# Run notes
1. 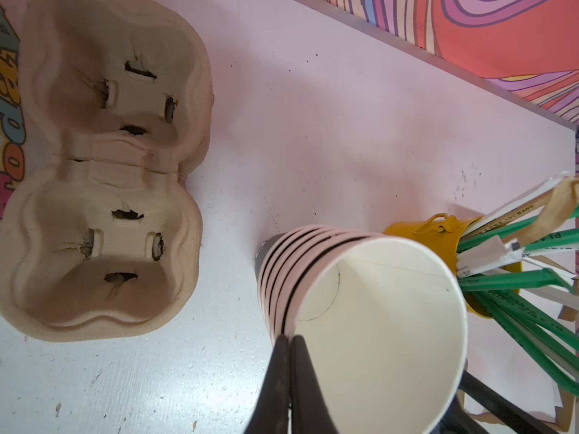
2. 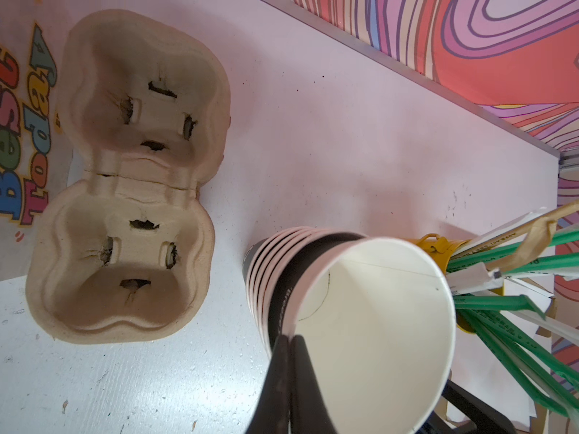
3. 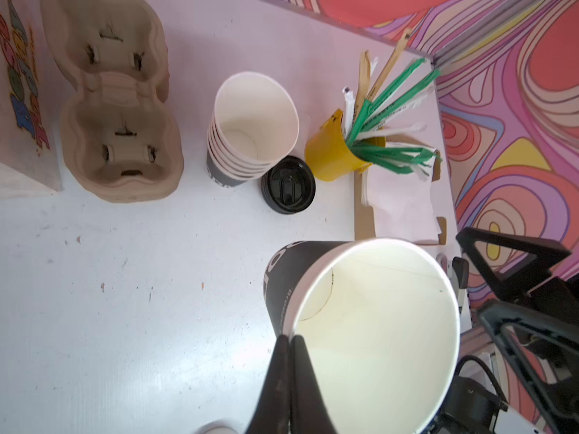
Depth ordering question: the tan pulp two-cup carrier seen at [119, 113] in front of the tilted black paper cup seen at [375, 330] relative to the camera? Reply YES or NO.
NO

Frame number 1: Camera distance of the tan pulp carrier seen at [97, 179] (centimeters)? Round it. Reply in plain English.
The distance between the camera and the tan pulp carrier seen at [97, 179] comes out to 16 cm.

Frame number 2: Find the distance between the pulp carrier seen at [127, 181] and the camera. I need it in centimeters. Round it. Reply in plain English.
The picture puts the pulp carrier seen at [127, 181] at a depth of 17 cm.

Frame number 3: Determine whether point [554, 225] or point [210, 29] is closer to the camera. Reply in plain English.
Between point [554, 225] and point [210, 29], the lens is nearest to point [210, 29].

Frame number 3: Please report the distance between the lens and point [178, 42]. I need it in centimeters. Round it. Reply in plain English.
The depth of point [178, 42] is 39 cm.

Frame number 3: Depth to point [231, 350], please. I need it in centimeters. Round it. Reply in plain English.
From the lens, point [231, 350] is about 37 cm away.

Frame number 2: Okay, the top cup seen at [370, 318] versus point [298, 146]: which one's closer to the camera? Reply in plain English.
Between the top cup seen at [370, 318] and point [298, 146], the one closer to the camera is the top cup seen at [370, 318].

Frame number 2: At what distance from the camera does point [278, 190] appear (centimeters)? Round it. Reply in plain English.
Point [278, 190] is at a depth of 31 cm.

